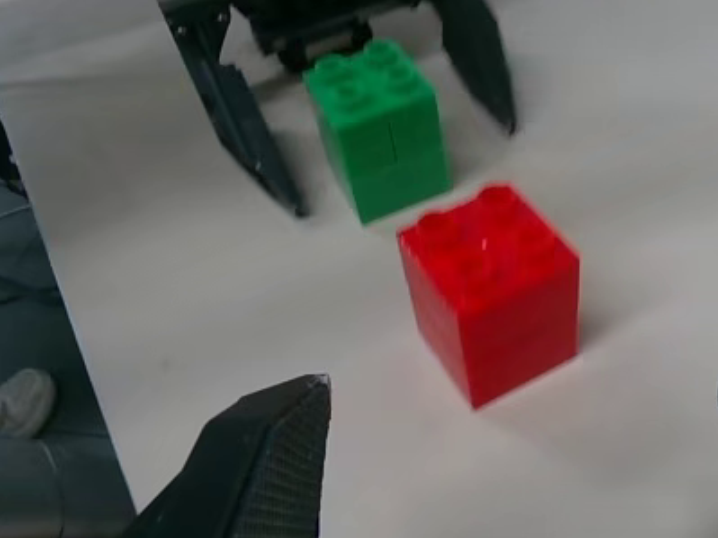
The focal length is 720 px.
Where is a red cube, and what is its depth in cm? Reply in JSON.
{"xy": [493, 277], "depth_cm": 14.8}
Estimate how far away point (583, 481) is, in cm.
15.3
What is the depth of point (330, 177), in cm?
22.8
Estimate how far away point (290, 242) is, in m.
0.212
